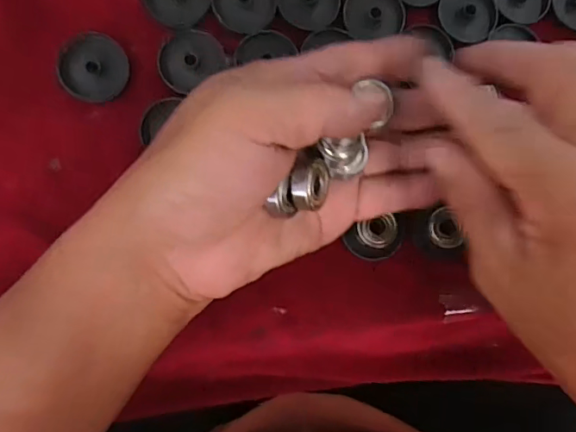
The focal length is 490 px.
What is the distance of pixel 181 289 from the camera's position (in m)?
0.184

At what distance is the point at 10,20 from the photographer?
25.0 cm

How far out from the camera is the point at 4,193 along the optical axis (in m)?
0.255

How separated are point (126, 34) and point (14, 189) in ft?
0.312

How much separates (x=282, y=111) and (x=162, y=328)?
3.71 inches

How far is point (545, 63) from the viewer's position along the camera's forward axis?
163 millimetres

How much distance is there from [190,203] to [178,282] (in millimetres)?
33

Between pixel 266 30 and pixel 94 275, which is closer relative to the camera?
pixel 94 275

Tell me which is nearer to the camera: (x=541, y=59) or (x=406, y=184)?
(x=541, y=59)

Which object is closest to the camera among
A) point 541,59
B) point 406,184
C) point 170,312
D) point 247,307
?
point 541,59

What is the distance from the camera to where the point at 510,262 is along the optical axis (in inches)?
6.61

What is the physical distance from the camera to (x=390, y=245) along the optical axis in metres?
0.245

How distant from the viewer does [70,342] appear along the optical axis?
0.186 meters

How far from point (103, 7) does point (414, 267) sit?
0.208 meters

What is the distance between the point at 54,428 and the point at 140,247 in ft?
0.288

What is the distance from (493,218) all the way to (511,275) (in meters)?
0.021

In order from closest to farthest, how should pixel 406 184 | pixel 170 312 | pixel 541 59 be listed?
1. pixel 541 59
2. pixel 170 312
3. pixel 406 184

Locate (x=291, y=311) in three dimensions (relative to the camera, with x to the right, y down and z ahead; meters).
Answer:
(0.002, 0.048, 0.245)

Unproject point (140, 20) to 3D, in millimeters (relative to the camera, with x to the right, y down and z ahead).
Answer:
(-74, -101, 258)

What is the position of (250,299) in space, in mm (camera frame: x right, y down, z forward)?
(-17, 41, 240)

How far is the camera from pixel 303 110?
0.552 ft

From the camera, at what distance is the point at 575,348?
156mm
